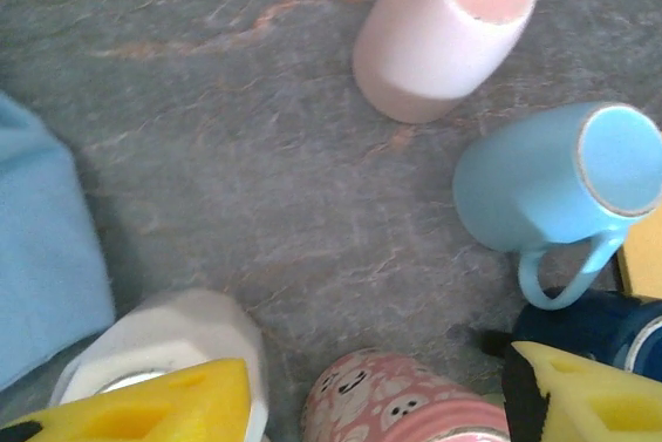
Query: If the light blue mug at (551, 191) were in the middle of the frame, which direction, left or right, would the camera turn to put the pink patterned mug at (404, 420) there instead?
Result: left
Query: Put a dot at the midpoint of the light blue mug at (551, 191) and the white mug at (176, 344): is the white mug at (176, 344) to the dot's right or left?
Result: left
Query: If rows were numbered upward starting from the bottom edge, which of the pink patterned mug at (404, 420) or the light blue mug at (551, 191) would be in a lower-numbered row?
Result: the pink patterned mug
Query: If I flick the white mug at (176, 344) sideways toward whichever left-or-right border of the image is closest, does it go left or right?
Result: left
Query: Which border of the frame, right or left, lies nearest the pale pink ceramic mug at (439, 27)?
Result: right
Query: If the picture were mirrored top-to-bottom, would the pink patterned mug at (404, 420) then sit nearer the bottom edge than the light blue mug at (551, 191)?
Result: no
